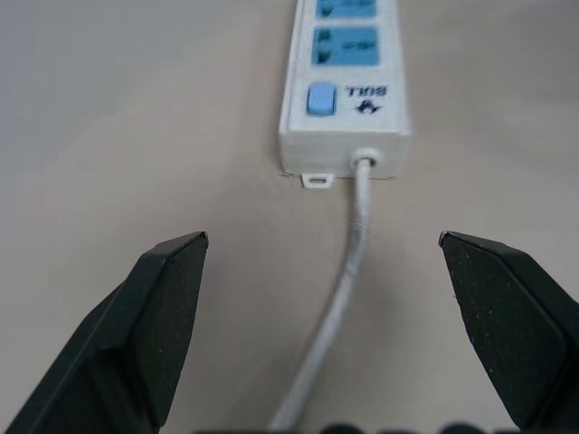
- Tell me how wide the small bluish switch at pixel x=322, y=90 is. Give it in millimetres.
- Roughly 12 millimetres.
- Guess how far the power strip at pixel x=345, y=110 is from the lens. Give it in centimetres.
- Roughly 15.7 centimetres.
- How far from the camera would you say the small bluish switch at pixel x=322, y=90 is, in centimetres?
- Roughly 16.1 centimetres.
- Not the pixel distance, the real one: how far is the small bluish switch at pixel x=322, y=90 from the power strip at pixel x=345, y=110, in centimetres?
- Roughly 1.5 centimetres.
